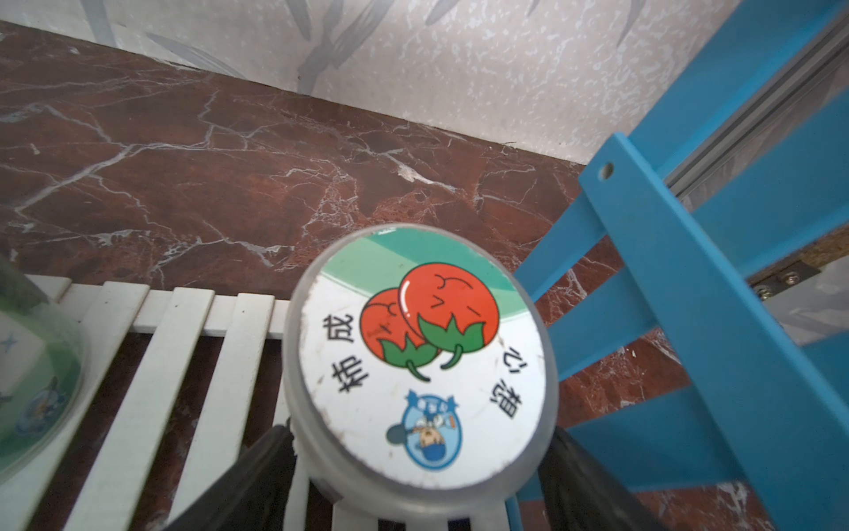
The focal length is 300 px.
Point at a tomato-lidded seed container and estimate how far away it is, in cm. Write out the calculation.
Location: (420, 373)
Endpoints: (284, 379), (554, 364)
Span in pixels = √((554 - 284)² + (379 - 364)²) = 270 px
Physical span ≈ 7.9 cm
Depth = focal length · physical span / span in pixels = 300 · 7.9 / 270 = 8.8 cm
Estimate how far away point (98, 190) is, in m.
0.204
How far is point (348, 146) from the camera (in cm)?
31.1
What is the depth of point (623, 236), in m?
0.102
